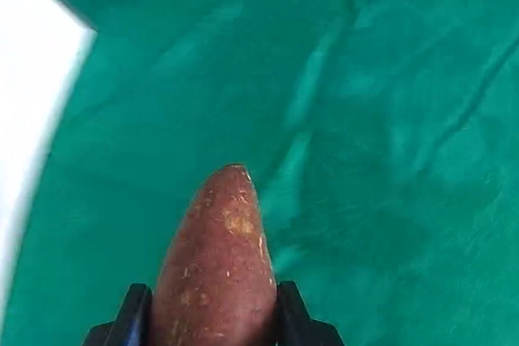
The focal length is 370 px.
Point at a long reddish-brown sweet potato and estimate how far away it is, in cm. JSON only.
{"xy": [214, 314], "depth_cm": 9.3}
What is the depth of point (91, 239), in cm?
20.6
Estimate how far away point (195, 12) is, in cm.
21.3
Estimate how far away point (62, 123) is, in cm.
23.6
